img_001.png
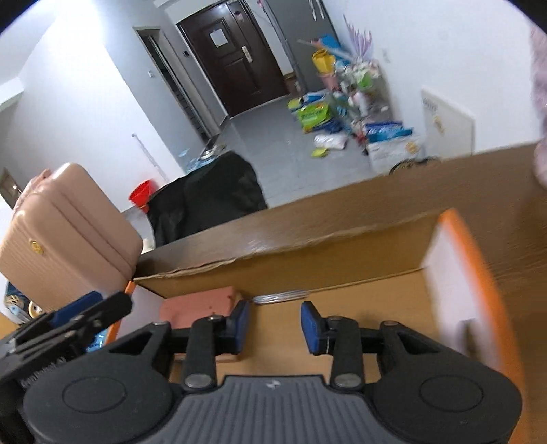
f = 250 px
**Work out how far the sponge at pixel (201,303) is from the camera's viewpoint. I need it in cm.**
Estimated at 25.1 cm.

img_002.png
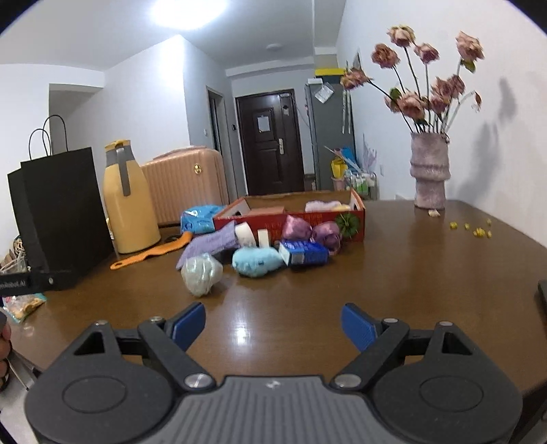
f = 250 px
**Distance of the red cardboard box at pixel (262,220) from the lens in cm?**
The depth is 52.9 cm.

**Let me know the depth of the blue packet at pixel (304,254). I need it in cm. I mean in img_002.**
Depth: 41.9 cm.

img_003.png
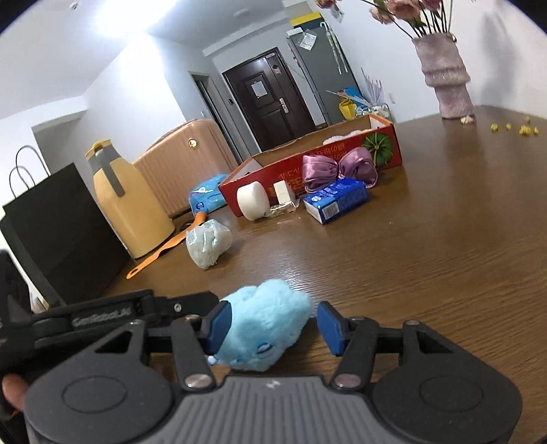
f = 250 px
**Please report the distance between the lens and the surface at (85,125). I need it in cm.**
I'd say 265.8 cm.

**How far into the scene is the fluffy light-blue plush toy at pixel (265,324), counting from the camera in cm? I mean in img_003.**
That's 14.0 cm.

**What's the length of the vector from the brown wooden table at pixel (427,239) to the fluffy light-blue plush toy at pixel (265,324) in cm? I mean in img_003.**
Estimated: 17.1 cm.

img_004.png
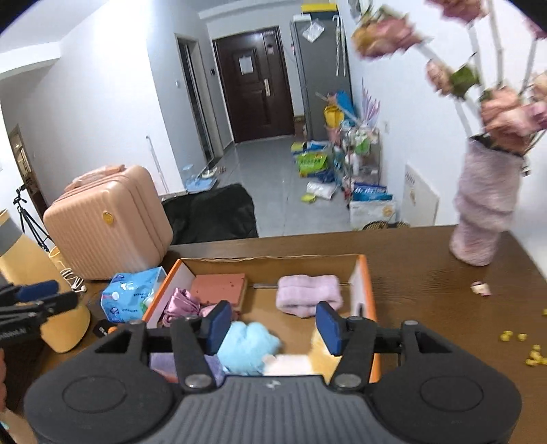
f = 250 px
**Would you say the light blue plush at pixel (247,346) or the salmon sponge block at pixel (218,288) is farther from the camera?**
My answer is the salmon sponge block.

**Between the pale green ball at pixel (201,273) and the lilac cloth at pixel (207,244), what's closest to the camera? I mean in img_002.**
That's the pale green ball.

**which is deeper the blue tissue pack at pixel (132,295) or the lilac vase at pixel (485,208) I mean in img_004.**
It would be the blue tissue pack.

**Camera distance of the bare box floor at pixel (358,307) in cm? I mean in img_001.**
About 21.4 cm.

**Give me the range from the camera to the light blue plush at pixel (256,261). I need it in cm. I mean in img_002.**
41.2 cm or so.

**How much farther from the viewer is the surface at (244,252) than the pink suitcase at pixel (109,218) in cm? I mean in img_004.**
14.2 cm, approximately.

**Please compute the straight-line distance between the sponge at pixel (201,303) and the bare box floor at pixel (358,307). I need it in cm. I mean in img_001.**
About 15.5 cm, straight-line.

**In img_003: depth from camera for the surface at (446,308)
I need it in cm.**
Approximately 14.3 cm.

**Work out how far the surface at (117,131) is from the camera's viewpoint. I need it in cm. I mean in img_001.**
Roughly 207.6 cm.

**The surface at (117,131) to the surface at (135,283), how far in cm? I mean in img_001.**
Straight line: 263.7 cm.

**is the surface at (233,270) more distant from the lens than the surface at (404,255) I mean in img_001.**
yes

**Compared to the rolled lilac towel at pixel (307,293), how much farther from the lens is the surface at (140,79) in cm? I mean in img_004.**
My estimate is 156.1 cm.

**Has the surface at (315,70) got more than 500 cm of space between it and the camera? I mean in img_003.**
no

